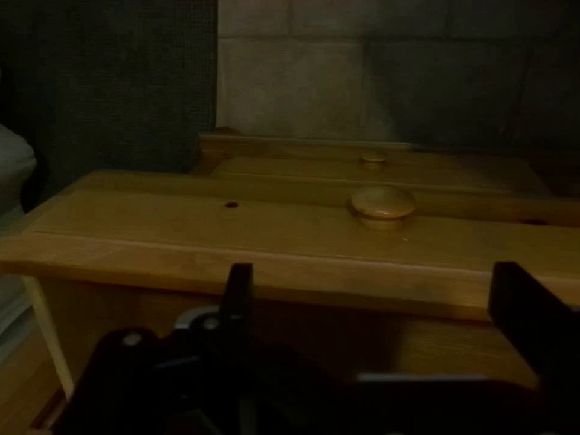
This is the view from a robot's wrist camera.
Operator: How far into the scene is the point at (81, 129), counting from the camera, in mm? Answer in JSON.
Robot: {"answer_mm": 1066}
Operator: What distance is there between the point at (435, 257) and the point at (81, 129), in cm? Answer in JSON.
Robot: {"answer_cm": 102.0}
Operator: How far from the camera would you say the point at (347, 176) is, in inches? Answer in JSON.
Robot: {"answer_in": 28.1}
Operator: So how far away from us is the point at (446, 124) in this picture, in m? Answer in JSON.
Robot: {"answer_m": 0.898}
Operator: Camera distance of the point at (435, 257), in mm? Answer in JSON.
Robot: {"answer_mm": 265}
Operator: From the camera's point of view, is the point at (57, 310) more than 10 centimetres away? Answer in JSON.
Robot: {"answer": true}
